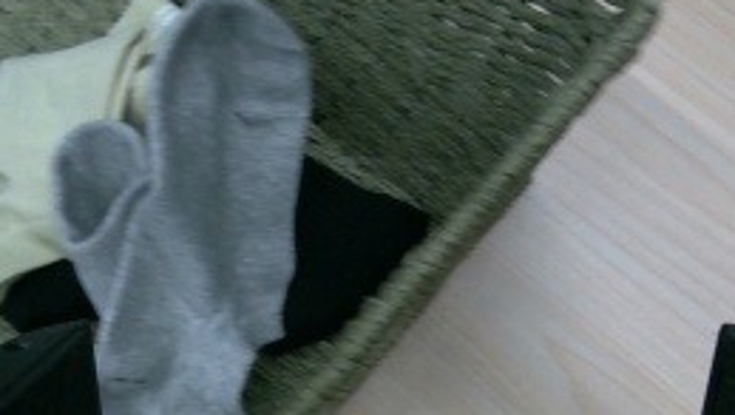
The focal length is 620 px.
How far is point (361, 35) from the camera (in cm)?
27.0
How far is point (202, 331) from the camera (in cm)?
22.7
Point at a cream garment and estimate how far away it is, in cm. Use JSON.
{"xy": [72, 86], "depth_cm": 23.5}
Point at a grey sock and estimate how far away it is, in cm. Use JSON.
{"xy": [177, 211], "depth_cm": 21.2}
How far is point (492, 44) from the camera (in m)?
0.20
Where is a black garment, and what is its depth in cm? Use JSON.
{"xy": [361, 225], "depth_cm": 23.0}
